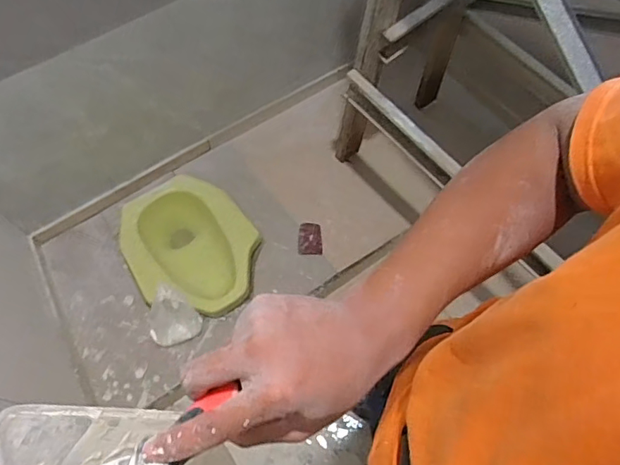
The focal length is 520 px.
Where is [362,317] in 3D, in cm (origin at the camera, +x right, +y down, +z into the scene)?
(3.4, 5.6, 33.9)

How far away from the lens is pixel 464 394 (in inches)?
14.73

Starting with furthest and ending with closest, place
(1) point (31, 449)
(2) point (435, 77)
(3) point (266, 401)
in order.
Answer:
(2) point (435, 77), (1) point (31, 449), (3) point (266, 401)

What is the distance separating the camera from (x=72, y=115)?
1.289 m

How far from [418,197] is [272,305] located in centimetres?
136.5

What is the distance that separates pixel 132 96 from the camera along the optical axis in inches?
53.06

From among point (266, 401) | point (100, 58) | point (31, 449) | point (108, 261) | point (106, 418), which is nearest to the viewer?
point (266, 401)

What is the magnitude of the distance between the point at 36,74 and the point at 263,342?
3.676ft

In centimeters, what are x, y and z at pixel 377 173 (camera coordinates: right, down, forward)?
(21.4, -18.7, 164.5)

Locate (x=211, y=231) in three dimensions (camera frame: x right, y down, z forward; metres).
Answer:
(-0.286, -0.003, 1.501)

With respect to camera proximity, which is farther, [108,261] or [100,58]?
[108,261]

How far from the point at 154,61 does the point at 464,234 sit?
1.140m

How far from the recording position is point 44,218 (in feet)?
4.729

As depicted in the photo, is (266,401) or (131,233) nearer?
(266,401)

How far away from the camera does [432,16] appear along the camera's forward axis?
4.091 ft

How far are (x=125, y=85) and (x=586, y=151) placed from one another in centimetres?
120.0

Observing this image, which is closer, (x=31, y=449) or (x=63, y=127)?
(x=31, y=449)

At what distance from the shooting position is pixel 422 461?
40.6 cm

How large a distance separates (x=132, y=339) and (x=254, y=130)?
27.73 inches

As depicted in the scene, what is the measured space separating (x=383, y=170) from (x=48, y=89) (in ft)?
3.152

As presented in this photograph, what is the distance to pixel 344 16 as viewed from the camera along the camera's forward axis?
5.042 feet

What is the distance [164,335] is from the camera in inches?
53.02

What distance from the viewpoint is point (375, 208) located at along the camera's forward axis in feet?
5.114
